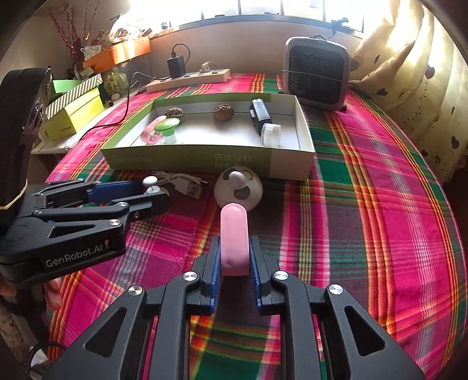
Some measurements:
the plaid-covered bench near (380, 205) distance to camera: 138 mm.
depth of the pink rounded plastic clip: 110 mm.
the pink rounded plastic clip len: 47 mm.
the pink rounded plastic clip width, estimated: 17 mm.
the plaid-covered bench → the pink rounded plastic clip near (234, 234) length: 153 mm.
